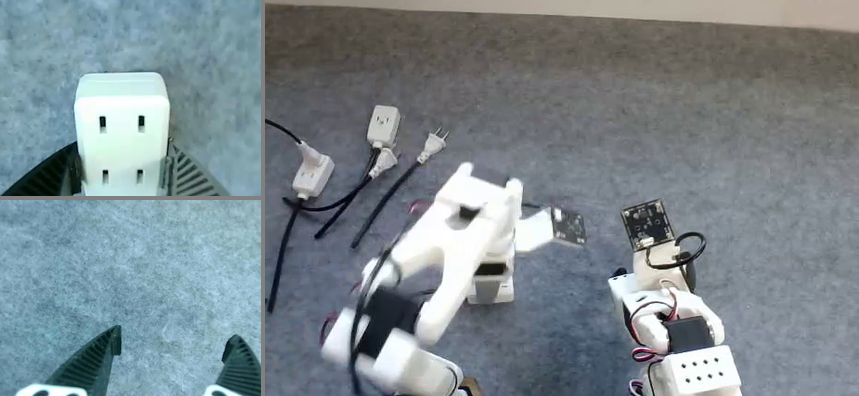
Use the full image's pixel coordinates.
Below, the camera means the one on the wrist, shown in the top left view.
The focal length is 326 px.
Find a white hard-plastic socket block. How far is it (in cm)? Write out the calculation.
Location: (122, 100)
Edges: (77, 141), (167, 141)
Apparent size = 167 - 77 = 90 px
Physical size ≈ 3.1 cm
Depth = focal length · physical size / apparent size = 326 · 3.1 / 90 = 11.2 cm
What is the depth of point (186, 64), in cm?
11.8
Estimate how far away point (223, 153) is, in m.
0.15
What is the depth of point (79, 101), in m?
0.10
